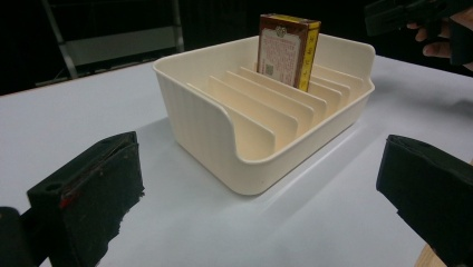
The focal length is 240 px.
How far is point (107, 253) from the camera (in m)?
0.177
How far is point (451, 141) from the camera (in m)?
0.292
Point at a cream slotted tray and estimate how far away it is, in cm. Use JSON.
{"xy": [251, 125], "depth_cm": 20.5}
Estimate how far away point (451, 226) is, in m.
0.063
